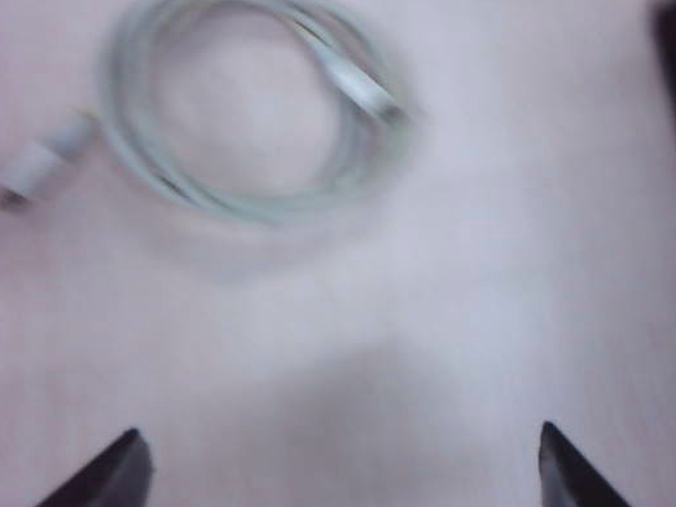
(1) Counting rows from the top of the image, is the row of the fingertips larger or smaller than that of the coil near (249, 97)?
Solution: larger
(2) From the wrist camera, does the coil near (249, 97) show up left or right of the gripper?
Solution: left
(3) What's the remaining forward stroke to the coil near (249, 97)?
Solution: 10.5 centimeters
